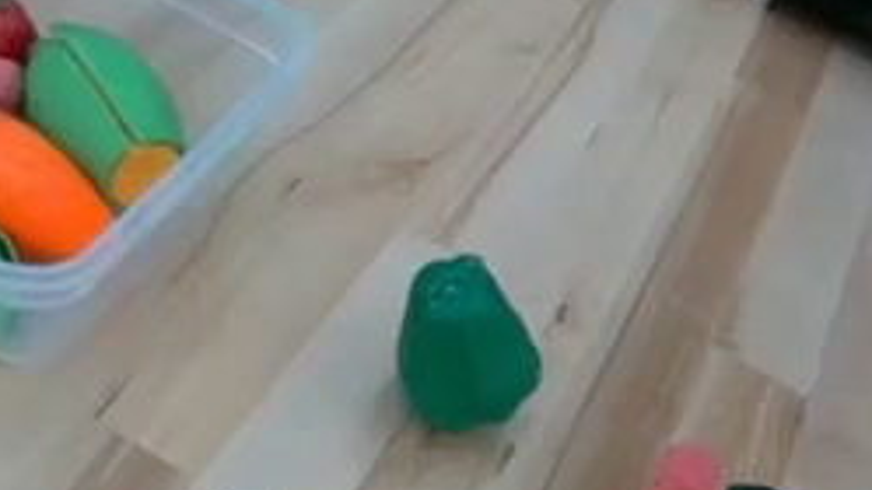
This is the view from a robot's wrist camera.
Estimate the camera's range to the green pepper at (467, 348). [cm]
around 36.8 centimeters
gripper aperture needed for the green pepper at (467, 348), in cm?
around 4.4 centimeters
